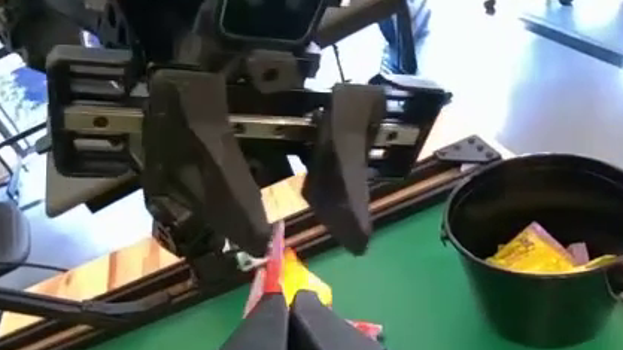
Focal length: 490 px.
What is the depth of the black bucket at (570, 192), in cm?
42.2
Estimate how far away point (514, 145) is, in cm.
198.5
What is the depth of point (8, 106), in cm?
313.1
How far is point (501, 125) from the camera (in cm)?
211.4
